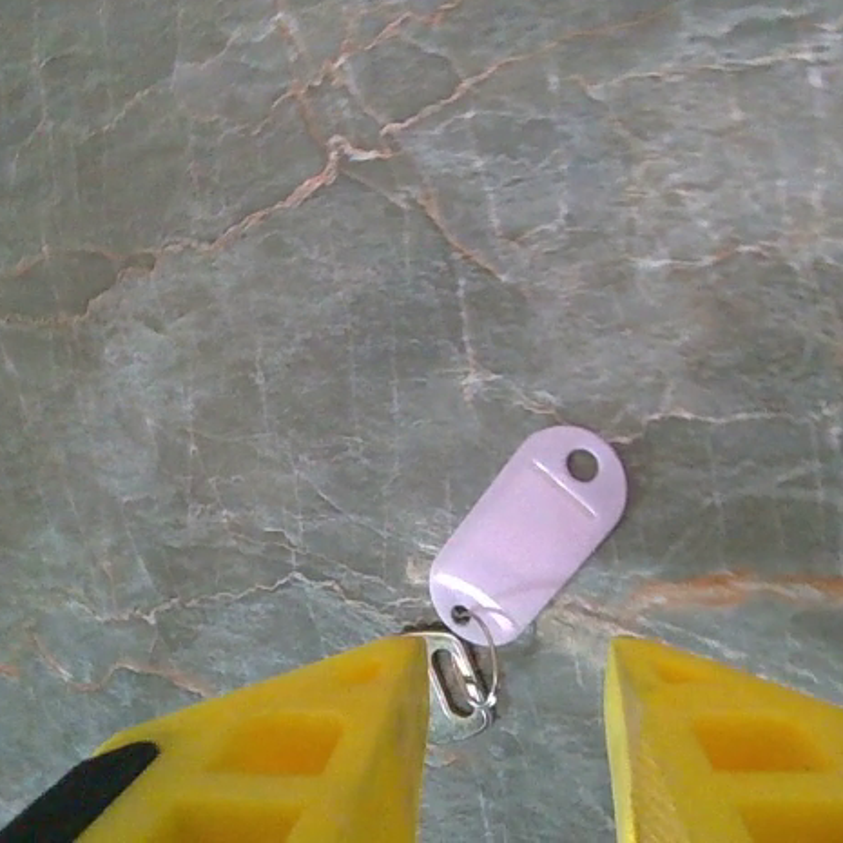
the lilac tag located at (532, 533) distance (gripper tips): 0.036 metres
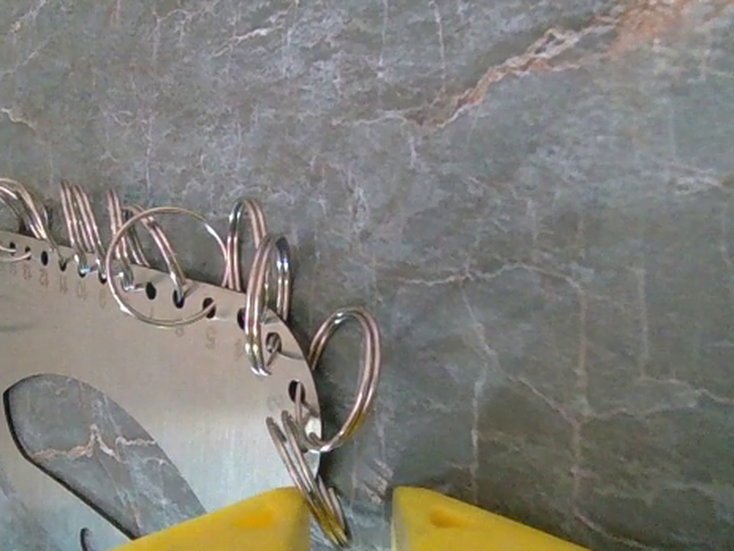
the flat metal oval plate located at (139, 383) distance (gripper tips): 0.068 metres
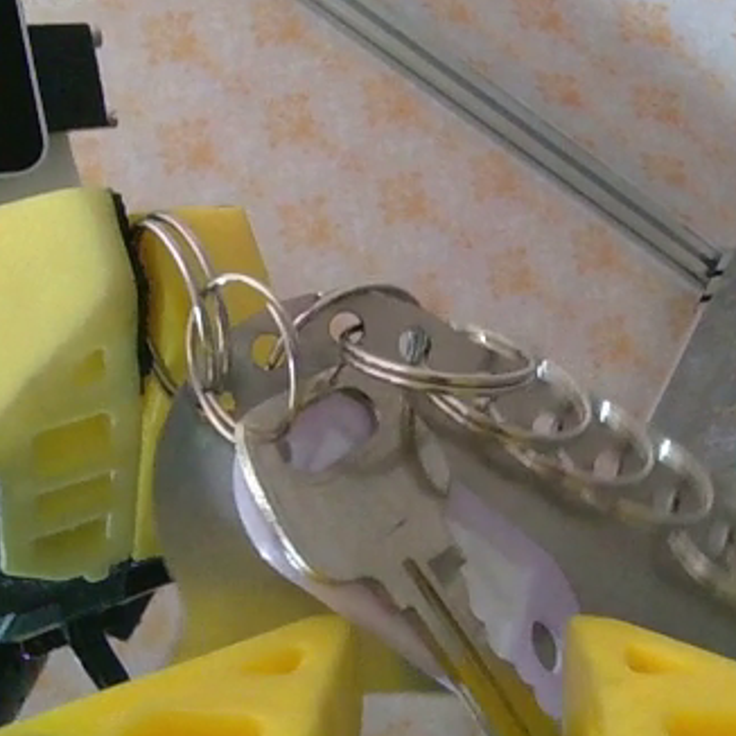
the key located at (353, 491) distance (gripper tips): 0.021 metres
